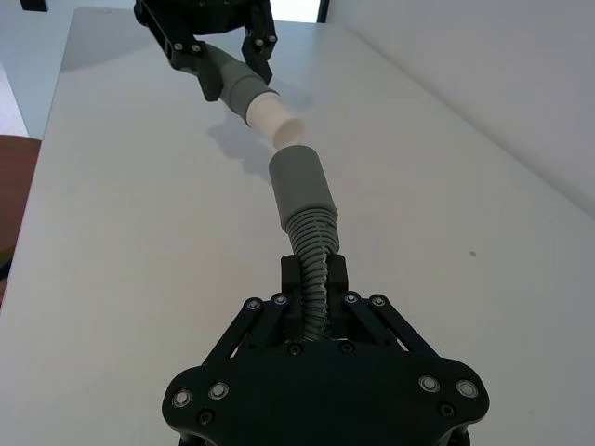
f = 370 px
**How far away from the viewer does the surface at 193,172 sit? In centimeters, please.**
Approx. 35.0 cm.

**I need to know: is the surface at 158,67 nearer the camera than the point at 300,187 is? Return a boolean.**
False

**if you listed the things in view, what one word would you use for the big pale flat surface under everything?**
table

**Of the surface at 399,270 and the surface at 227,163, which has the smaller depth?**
The surface at 399,270.

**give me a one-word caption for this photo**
robotics

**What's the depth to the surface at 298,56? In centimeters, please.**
Approx. 62.4 cm.

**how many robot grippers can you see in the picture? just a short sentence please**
there are two grippers in view.

